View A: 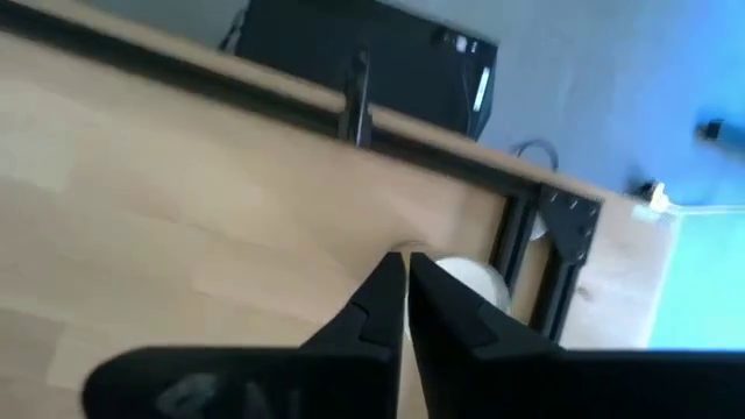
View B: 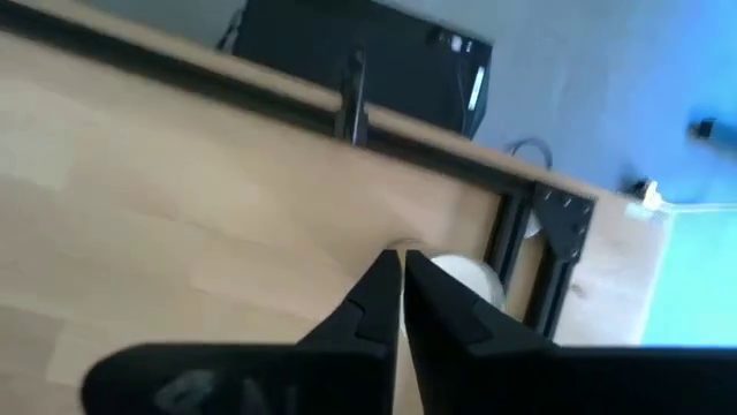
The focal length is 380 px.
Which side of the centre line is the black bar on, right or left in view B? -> right
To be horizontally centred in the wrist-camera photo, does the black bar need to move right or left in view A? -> left
